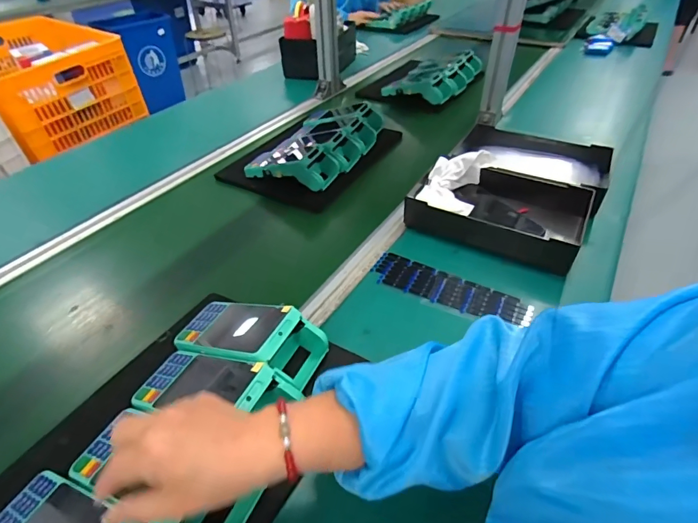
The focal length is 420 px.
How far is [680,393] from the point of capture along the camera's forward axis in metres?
0.195

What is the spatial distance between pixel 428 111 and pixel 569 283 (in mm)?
583

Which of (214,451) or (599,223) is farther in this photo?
(599,223)

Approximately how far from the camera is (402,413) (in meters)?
0.300

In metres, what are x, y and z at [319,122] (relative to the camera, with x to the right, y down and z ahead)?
(-0.064, -0.306, 0.923)

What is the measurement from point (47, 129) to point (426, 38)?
4.744 feet

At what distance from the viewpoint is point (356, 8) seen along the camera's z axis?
1.790m

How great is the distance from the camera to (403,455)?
30.3 centimetres

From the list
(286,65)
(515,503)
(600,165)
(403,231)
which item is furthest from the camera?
(286,65)

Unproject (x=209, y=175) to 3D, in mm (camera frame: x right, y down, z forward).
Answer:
(-281, -174, 845)

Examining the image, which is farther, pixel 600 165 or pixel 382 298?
pixel 600 165

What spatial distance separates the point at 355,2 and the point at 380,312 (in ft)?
5.509

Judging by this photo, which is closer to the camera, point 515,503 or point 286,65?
point 515,503

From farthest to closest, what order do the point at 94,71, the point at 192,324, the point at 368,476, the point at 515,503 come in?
1. the point at 94,71
2. the point at 192,324
3. the point at 368,476
4. the point at 515,503

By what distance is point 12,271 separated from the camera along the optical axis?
2.102 ft

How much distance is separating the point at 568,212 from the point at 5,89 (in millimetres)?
1701

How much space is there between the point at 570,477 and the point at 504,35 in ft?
2.802

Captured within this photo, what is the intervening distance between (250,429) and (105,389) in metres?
0.266

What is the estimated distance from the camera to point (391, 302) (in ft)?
1.812

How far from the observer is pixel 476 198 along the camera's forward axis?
29.55 inches

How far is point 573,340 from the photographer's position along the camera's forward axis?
0.262 metres

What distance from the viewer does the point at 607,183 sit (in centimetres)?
75.9

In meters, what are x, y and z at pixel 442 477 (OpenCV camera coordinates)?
(0.070, 0.162, 0.315)
